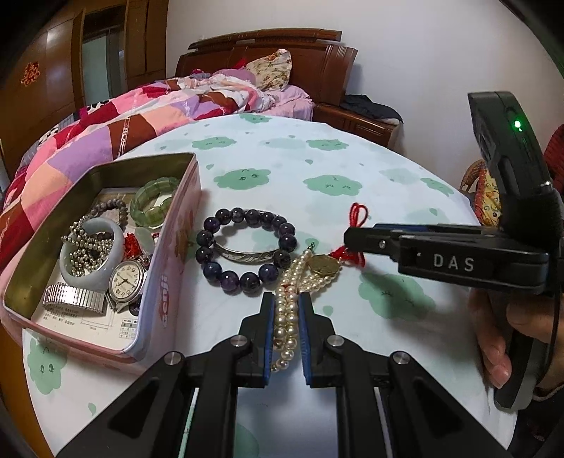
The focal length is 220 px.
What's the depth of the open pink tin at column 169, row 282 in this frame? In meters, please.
Around 0.121 m.
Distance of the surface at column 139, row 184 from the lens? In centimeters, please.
Depth: 20.9 cm.
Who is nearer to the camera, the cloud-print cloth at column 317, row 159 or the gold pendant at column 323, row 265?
The gold pendant is the nearer one.
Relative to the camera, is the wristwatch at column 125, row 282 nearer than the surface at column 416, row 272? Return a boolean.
False
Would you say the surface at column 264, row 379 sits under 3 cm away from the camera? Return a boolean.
False
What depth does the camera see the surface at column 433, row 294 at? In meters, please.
Roughly 0.148 m from the viewpoint.
